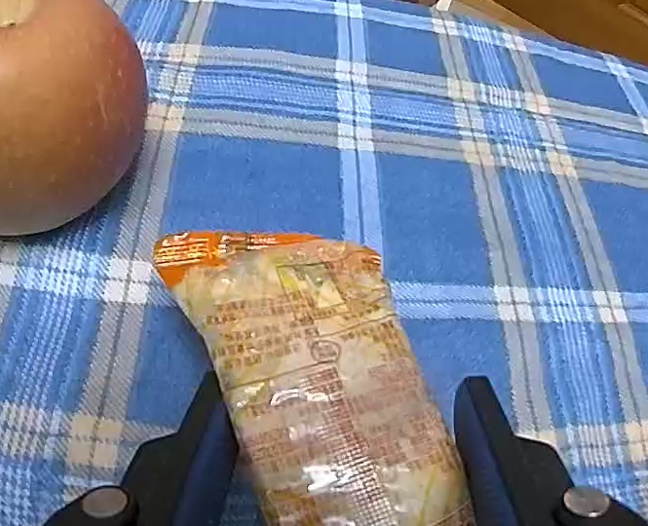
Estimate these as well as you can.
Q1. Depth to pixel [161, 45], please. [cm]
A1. 22.1 centimetres

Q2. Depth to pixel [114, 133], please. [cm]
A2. 14.3 centimetres

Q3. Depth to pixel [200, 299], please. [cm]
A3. 12.5 centimetres

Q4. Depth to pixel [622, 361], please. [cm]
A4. 17.1 centimetres

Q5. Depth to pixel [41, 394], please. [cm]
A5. 13.2 centimetres

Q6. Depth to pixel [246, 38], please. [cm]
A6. 23.3 centimetres

